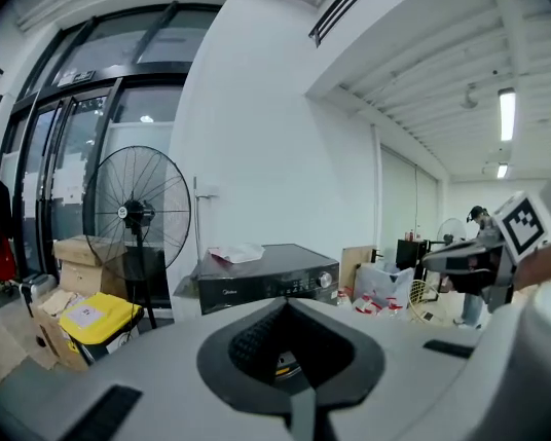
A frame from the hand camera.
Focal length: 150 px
Query: How much depth separates the surface at (376, 261) from the surface at (389, 247)?
A: 1.4 m B: 0.7 m C: 0.5 m D: 1.0 m
Result: C
Query: Is it the surface at (326, 197) or the surface at (214, 149) that's farther from the camera?
A: the surface at (214, 149) B: the surface at (326, 197)
Result: B
Query: Is the distance from the camera to the surface at (258, 199) smaller than the distance from the camera to the surface at (323, 127)?
A: Yes B: No
Result: A
